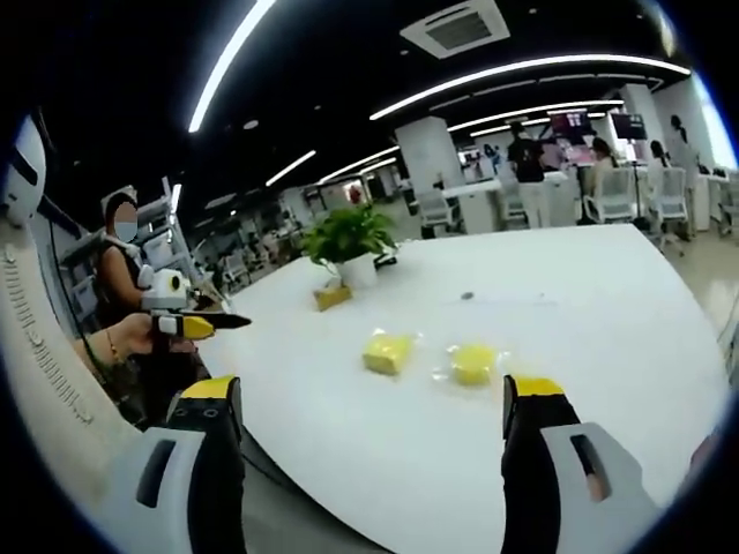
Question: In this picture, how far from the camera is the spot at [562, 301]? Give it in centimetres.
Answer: Looks like 44.8 centimetres.

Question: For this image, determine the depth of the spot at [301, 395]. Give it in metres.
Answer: Depth: 0.474 metres.

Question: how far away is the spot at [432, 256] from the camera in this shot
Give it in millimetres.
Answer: About 1056 millimetres from the camera.

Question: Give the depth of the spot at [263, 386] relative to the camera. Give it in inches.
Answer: Somewhere near 21.1 inches.

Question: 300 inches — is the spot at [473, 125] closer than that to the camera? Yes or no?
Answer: yes

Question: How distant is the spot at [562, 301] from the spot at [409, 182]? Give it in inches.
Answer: Roughly 226.0 inches in a straight line.

